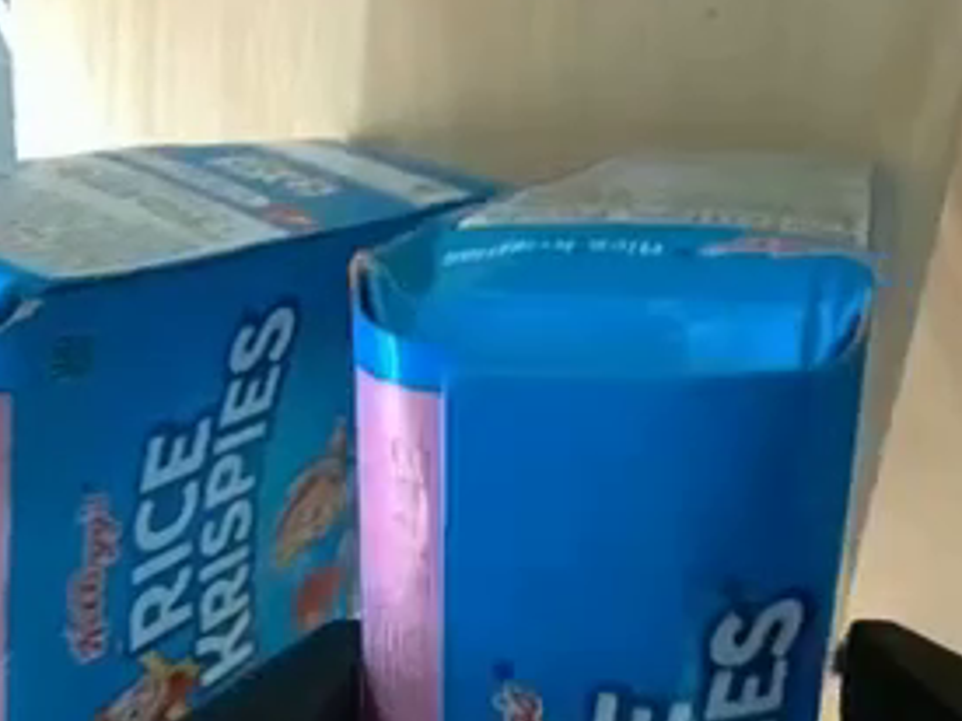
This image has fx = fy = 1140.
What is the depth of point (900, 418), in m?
0.343
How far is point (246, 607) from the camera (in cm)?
15.0
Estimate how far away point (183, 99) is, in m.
0.232
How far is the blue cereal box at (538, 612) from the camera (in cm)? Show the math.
True span ≈ 3.4 cm
Edges: (370, 596), (826, 641)
Span in the image = √((826 − 370)² + (641 − 596)²) = 458 px
Distance from the camera = focal length × true span / span in the image = 1140 × 3.4 / 458 = 8.5 cm
